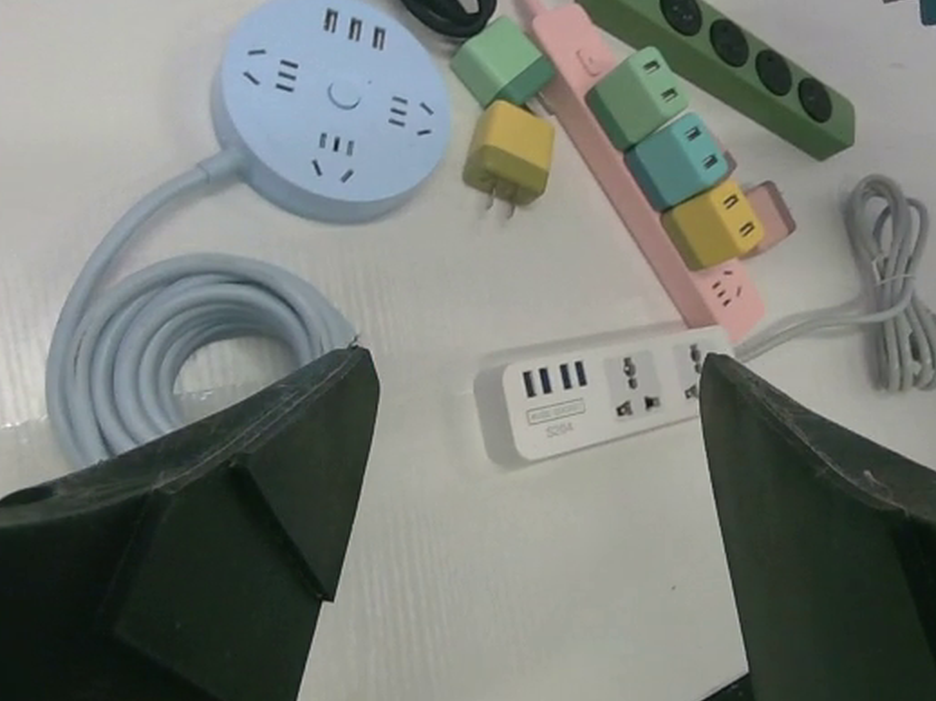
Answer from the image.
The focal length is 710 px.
If you cropped rows off the bottom of the photo one at a time, which of the white power strip or the round blue socket would disappear first?
The white power strip.

Turn the image a quarter turn anticlockwise: which of the white power strip or the round blue socket is then nearer the right-hand edge?
The white power strip.

Someone named the side of the yellow plug at x=508, y=159 that the round blue socket is on and got it wrong. Which side did they name, right or left?
Right.

